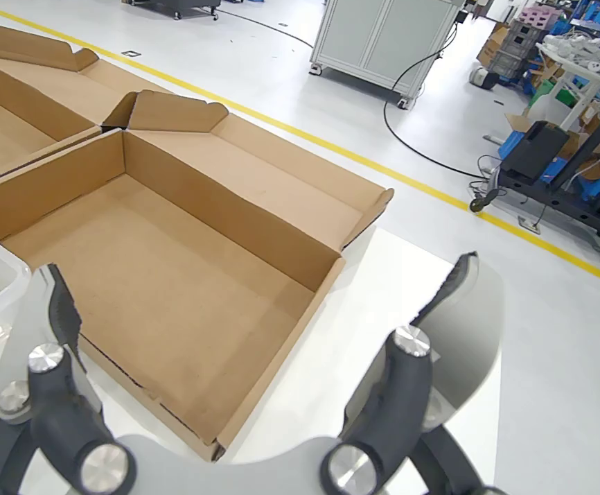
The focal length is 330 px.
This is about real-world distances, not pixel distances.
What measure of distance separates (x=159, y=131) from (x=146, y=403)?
367mm

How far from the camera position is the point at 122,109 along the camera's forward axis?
1.319 ft

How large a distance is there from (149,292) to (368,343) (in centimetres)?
24.7

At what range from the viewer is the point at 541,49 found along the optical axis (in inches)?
84.41

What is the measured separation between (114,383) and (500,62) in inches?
209.94

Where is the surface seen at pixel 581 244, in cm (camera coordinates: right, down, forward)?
(163.6, -1.7, 210.0)

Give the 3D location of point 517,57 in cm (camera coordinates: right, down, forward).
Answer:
(260.2, -227.8, 417.7)

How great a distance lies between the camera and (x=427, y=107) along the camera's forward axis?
10.039 feet

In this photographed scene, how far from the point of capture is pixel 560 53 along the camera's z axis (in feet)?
6.638

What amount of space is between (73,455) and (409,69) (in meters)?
3.204

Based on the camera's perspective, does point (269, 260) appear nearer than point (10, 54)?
Yes

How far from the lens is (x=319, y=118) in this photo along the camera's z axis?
2.309 metres

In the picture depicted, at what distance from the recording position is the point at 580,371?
4.447ft

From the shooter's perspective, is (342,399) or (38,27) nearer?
(342,399)

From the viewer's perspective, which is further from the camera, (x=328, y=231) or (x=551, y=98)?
(x=551, y=98)

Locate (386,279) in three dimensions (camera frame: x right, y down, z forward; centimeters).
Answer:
(11.3, 4.2, 46.5)

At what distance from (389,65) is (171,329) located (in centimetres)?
307.9

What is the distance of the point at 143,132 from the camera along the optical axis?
416 millimetres

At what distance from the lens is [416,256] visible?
51.5 centimetres

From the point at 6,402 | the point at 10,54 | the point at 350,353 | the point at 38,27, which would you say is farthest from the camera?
the point at 38,27

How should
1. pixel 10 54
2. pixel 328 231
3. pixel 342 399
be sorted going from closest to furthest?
pixel 342 399 < pixel 328 231 < pixel 10 54

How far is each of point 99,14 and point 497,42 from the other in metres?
4.659

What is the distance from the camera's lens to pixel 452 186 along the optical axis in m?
2.117
